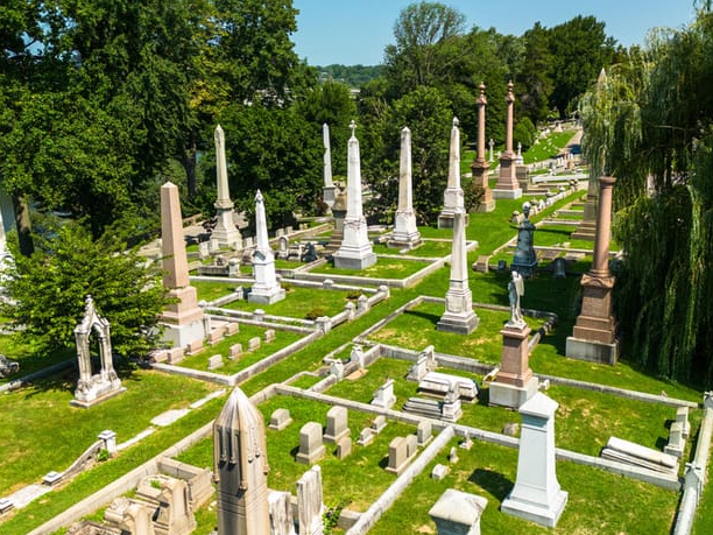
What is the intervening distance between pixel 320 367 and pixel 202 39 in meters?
33.7

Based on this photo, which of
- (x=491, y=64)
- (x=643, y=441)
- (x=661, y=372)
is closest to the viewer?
(x=643, y=441)

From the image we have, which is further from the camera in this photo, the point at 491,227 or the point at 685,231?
the point at 491,227

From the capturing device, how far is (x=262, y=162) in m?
35.5

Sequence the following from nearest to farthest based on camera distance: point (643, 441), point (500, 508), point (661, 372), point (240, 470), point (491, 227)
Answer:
point (240, 470), point (500, 508), point (643, 441), point (661, 372), point (491, 227)

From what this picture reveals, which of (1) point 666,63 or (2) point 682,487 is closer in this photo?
(2) point 682,487

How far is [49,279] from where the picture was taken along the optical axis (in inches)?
650

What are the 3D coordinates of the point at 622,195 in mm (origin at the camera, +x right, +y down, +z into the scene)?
(7811, -2123, 17419)

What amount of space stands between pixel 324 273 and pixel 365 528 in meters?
17.3

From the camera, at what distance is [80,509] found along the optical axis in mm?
11463

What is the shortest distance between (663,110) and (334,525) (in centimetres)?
1329

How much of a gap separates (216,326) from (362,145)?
30.4 metres

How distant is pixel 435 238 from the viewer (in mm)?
32725

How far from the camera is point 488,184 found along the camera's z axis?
43639 mm

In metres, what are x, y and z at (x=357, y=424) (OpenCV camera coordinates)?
(0.04, 3.59, 14.22)

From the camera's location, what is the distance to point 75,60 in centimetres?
3003

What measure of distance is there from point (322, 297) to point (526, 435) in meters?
14.5

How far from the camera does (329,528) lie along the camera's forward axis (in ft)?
35.0

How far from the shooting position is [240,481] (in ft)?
16.1

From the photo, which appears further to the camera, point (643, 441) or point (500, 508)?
point (643, 441)

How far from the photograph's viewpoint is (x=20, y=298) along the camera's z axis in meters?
16.3

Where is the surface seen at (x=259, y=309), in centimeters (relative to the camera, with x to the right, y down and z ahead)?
(-330, 144, 2179)

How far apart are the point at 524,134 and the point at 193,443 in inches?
2302
